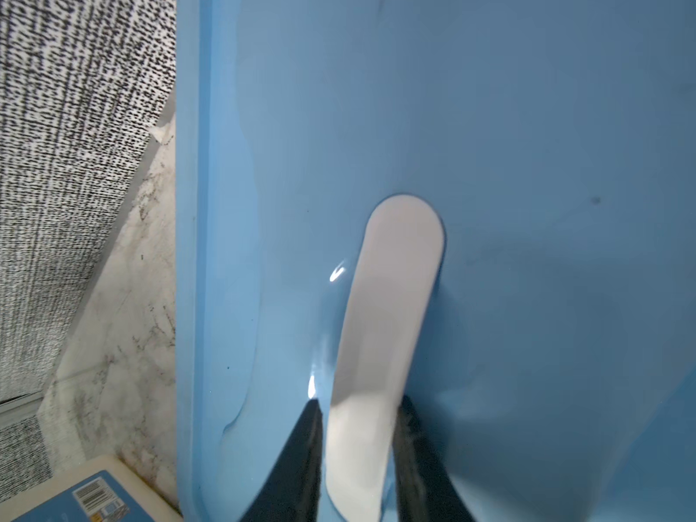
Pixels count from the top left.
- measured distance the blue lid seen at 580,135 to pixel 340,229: 7 centimeters
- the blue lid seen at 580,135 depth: 6 centimeters
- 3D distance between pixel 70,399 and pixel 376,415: 54 centimeters
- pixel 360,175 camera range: 9 centimeters
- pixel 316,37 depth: 9 centimeters
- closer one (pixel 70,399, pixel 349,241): pixel 349,241
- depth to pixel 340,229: 10 centimeters
